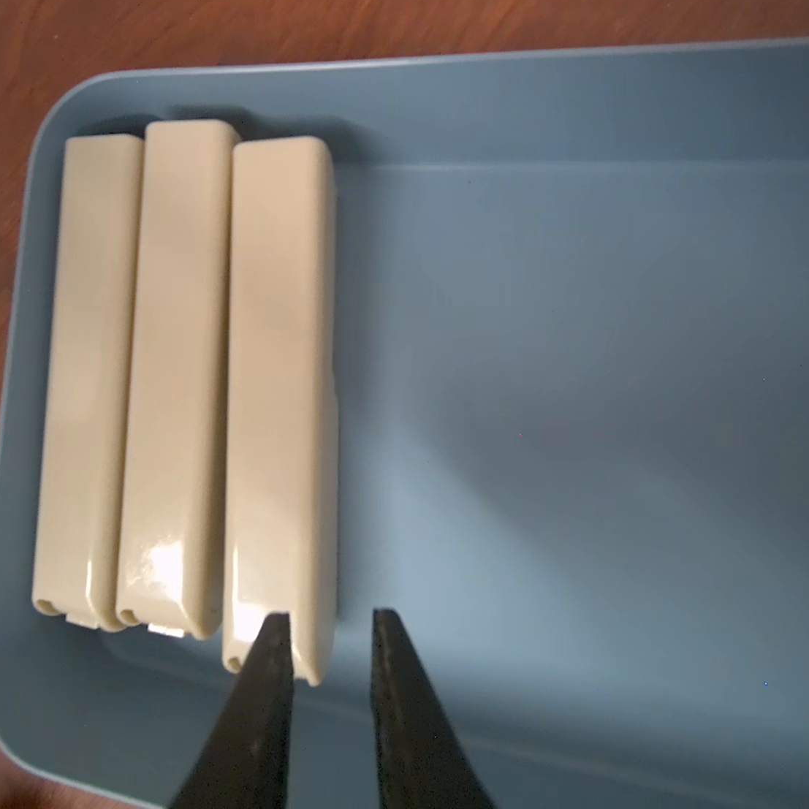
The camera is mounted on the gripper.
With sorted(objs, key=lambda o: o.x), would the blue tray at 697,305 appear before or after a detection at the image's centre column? after
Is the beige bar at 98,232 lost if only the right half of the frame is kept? yes
